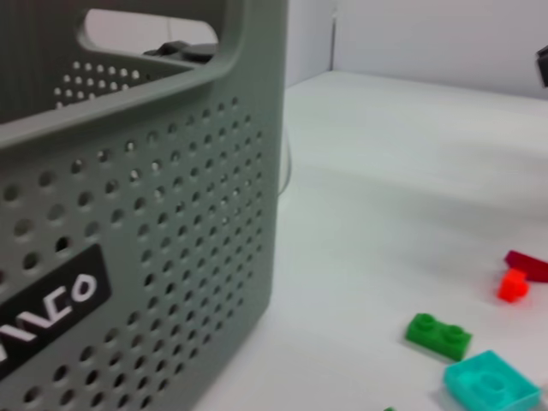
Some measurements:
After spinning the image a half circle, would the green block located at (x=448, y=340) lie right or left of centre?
Left

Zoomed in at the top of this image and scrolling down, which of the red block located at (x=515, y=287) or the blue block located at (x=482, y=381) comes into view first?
The red block

